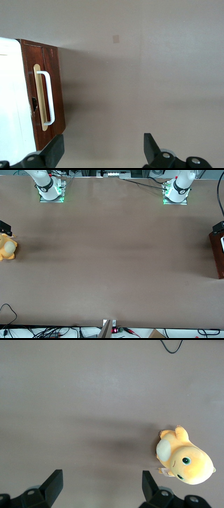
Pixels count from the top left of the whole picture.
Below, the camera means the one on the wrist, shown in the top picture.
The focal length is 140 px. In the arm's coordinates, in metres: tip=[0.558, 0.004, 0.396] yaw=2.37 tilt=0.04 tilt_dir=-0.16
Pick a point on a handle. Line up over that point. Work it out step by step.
Handle: pixel (49, 97)
Spot straight below the gripper: (112, 80)
Gap right in the picture ≈ -0.190 m
Gap up in the picture ≈ -0.030 m
Picture right, in the arm's axes = (cos(yaw), sin(yaw)) = (cos(2.37), sin(2.37)) = (-0.717, 0.697)
Picture up, in the arm's axes = (-sin(yaw), cos(yaw)) = (-0.697, -0.717)
Move = gap right × picture right + gap up × picture up = -0.190 × (-0.717, 0.697) + (-0.030) × (-0.697, -0.717) = (0.157, -0.111) m
New position = tip + move = (0.558, 0.004) + (0.157, -0.111) = (0.715, -0.107) m
Length of the move = √(0.157² + (-0.111)²) = 0.192 m
Lined up already (within 0.02 m)? 0.192 ≥ 0.02, so no
